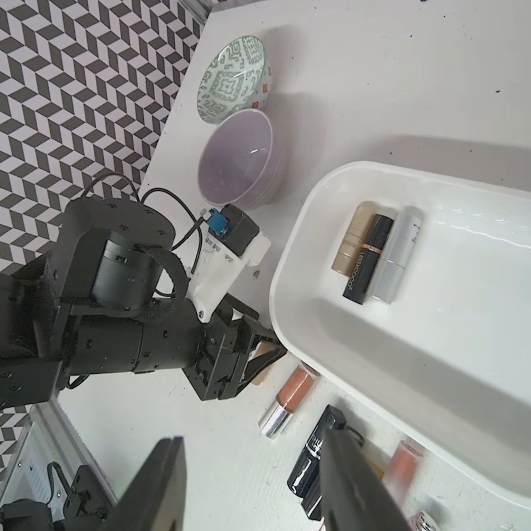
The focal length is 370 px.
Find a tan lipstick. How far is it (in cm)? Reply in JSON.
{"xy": [351, 246], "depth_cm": 34.7}
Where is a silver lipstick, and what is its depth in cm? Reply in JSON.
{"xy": [399, 256], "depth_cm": 32.7}
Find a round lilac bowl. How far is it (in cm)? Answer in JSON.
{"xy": [236, 163], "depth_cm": 49.1}
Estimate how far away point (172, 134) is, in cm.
63.5
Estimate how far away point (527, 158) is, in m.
0.294
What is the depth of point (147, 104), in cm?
69.7
